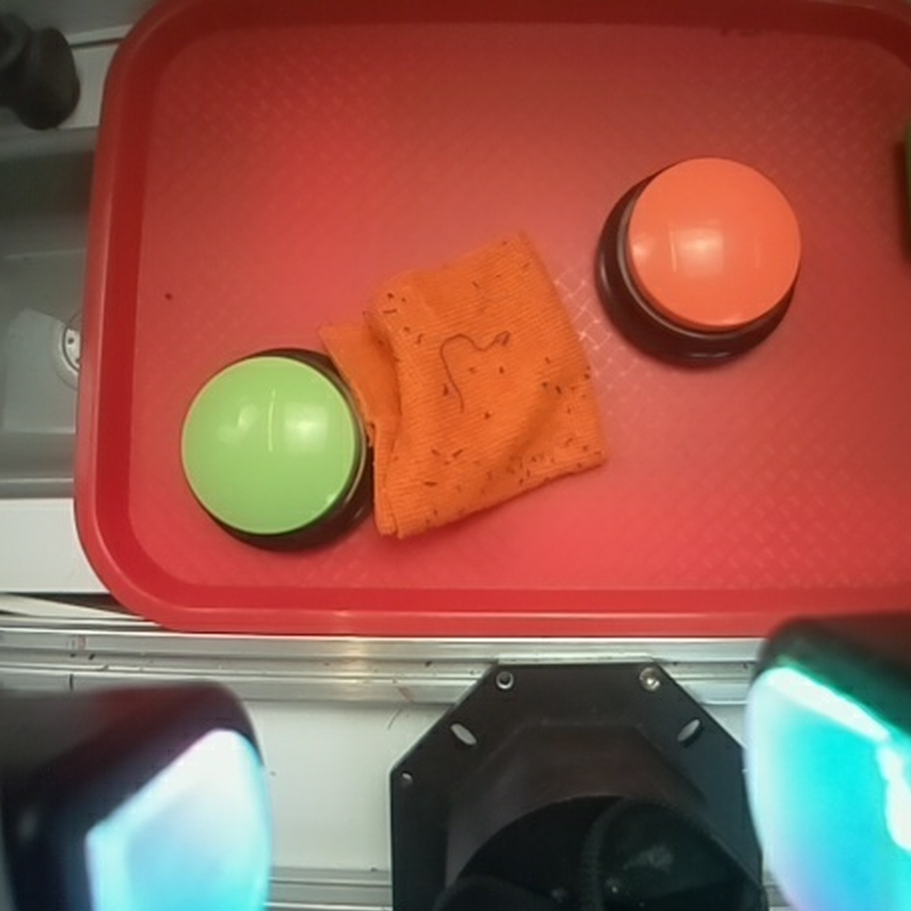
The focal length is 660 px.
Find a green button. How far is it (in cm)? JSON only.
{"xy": [274, 445], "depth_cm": 25.2}
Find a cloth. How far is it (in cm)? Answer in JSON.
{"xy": [481, 389], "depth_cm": 26.1}
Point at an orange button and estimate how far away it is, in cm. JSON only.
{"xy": [710, 248], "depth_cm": 26.0}
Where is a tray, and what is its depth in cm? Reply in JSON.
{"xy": [810, 519], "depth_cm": 29.2}
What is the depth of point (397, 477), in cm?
24.7
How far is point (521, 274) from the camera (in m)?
0.27
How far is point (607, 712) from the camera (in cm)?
26.2
